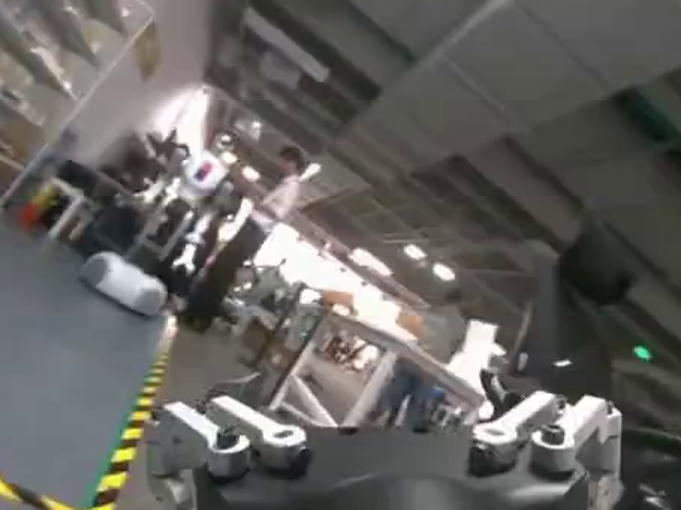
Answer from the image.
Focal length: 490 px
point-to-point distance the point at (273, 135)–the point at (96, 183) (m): 3.33
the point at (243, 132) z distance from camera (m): 7.56
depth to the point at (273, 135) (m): 7.71
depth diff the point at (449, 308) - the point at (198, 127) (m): -4.10
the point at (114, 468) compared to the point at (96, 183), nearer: point at (114, 468)
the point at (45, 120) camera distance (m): 3.65
